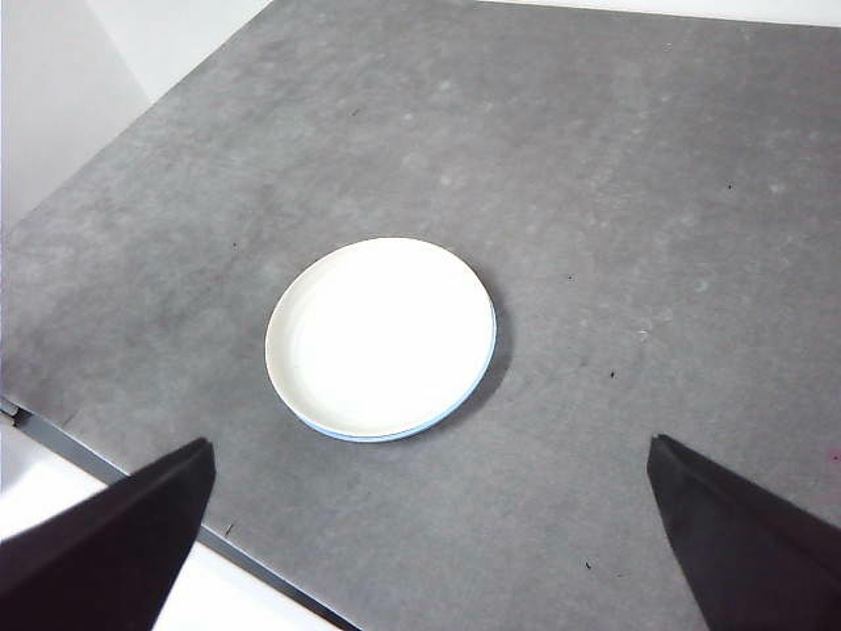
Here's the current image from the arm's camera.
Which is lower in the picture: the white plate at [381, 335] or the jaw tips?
the jaw tips
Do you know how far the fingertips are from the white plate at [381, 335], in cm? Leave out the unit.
41.8
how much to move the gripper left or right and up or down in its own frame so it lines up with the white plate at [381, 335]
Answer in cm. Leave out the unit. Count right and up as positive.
[-4.5, -14.2]
